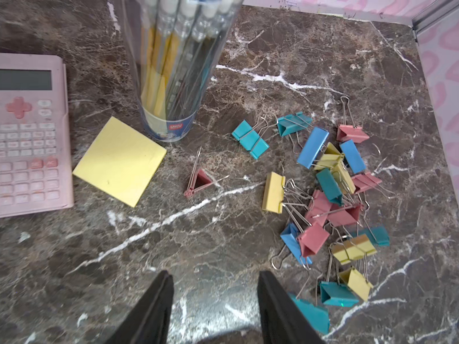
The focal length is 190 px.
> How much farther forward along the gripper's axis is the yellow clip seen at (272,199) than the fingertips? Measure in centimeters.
16 cm
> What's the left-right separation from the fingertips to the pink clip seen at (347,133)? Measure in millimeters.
221 mm to the right
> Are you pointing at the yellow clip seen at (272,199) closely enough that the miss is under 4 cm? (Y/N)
N
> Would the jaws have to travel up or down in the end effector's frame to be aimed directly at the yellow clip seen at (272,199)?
down
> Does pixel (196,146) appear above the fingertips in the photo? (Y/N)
Y
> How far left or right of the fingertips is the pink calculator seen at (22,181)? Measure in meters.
0.20 m to the left
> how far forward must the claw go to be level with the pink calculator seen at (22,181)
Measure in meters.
0.11 m
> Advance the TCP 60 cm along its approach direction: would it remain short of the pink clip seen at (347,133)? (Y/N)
N
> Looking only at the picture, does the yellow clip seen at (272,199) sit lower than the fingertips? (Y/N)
N
